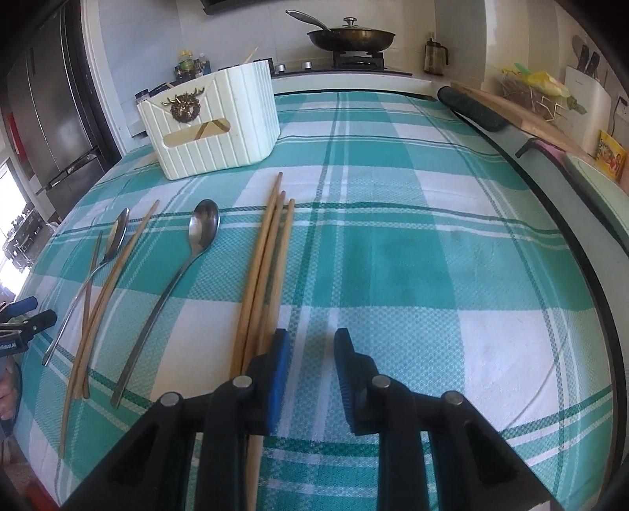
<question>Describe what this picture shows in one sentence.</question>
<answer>A gripper reaches over a kitchen table with a checked tablecloth, on which wooden chopsticks, metal spoons and a ridged utensil holder are set out, with a pan on a stove behind.</answer>
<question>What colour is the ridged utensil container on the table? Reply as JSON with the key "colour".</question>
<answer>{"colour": "white"}</answer>
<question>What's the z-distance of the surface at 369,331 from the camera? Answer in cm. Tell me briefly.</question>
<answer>Roughly 12.5 cm from the viewpoint.</answer>
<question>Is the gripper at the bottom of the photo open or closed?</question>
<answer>The gripper is open.</answer>
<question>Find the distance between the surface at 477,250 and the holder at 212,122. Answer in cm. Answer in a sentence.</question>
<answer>I get 28.5 cm.</answer>
